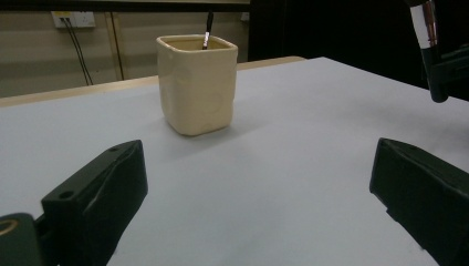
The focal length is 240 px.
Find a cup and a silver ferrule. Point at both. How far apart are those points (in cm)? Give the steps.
Cup: pixel (196, 70), depth ≈ 25.8 cm
Silver ferrule: pixel (423, 12), depth ≈ 26.1 cm
Gap in the image plane ≈ 25.6 cm
Depth gap = 26.1 - 25.8 = 0.3 cm
Straight-line distance = √(gap in the image plane² + depth gap²) = √(25.6² + 0.3²) = 25.6 cm
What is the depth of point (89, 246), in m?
0.061
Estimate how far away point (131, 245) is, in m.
0.182
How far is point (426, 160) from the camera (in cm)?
7.4
